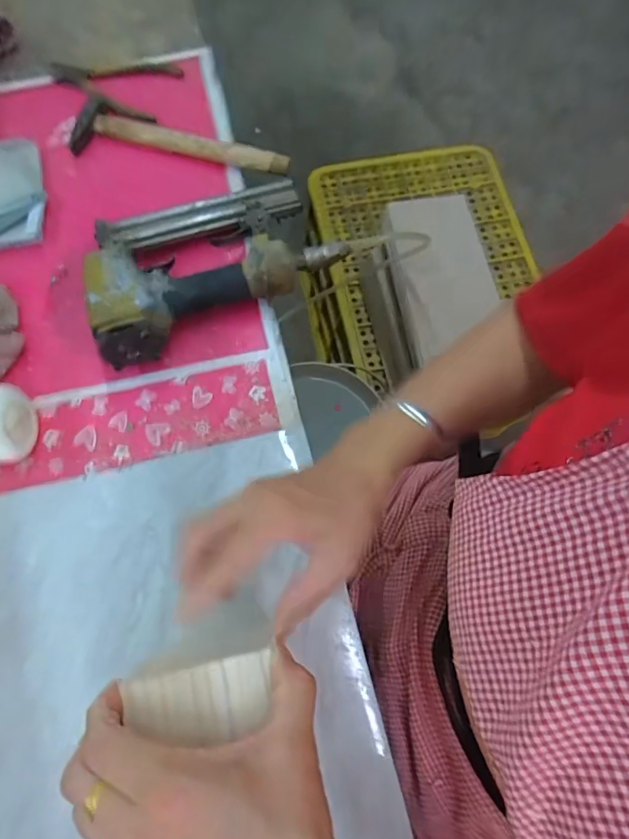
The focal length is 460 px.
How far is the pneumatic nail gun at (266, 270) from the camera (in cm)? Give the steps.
Opposite edges: (88, 311), (300, 200)
Actual span ~ 23.4 cm
Apparent span = sqrt((300 - 88)**2 + (311 - 200)**2) = 239 px
Depth = focal length * actual span / apparent span = 460 * 23.4 / 239 = 45.0 cm
